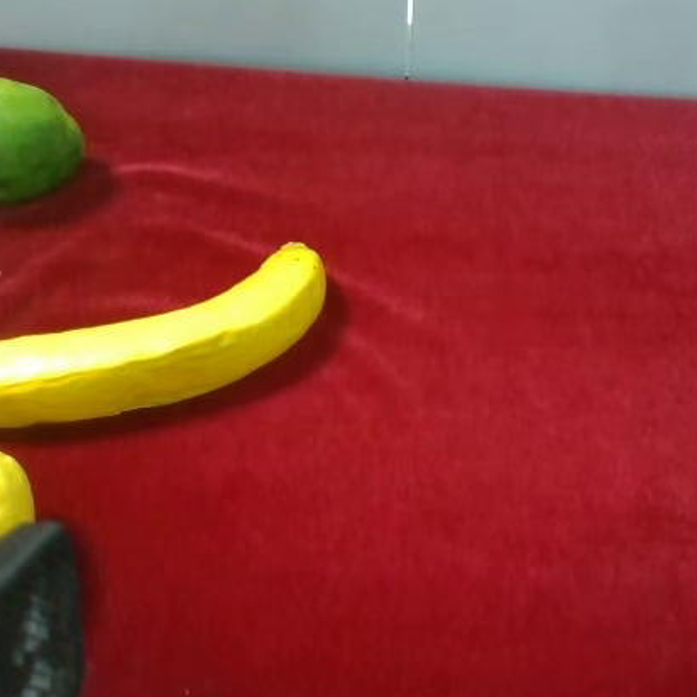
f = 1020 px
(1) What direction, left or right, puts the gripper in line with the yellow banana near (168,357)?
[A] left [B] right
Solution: A
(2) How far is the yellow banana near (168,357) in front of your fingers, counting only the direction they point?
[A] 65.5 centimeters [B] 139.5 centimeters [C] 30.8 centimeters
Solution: C
